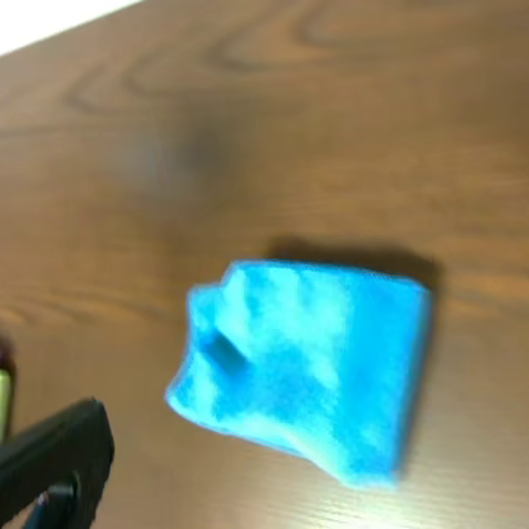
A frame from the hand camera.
sideways alignment to the blue cloth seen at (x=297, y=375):
Left by 2 cm
axial distance tip to the blue cloth:
16 cm
